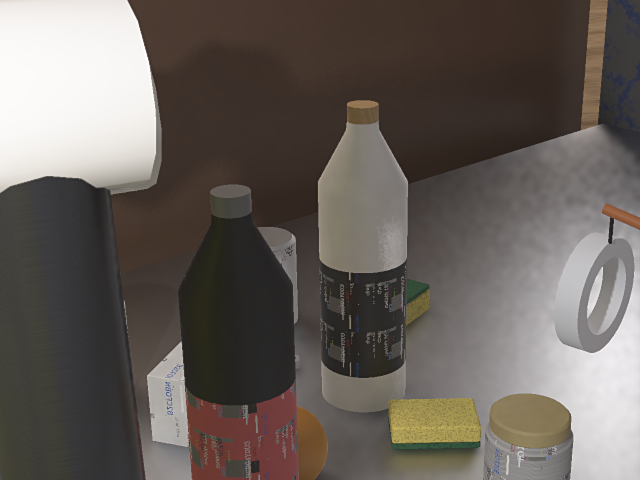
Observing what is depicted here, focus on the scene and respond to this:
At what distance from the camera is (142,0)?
1413mm

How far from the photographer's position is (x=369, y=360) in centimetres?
106.8

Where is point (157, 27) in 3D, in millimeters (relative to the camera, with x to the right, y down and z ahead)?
(-219, -286, 1439)

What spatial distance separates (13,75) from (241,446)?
0.416 m

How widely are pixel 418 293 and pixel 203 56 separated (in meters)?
0.482

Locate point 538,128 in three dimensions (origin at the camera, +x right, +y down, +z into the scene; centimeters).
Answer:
(41.8, -21.3, 204.3)

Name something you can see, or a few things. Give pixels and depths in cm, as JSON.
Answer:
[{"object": "jar", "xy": [528, 439], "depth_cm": 87.4}]

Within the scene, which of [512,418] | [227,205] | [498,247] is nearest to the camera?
[227,205]

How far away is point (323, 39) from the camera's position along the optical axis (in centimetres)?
163.4

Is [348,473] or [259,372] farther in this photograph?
[348,473]

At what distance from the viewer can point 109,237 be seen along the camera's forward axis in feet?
1.792

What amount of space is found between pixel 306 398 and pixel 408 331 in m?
0.192

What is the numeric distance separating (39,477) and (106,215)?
14.0 cm

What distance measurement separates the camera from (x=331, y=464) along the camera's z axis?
3.296 feet

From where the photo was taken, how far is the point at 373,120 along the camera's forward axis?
100.9 cm

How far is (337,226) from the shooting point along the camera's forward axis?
3.358ft

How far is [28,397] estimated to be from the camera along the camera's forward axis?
0.538 metres

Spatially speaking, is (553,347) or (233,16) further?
(233,16)
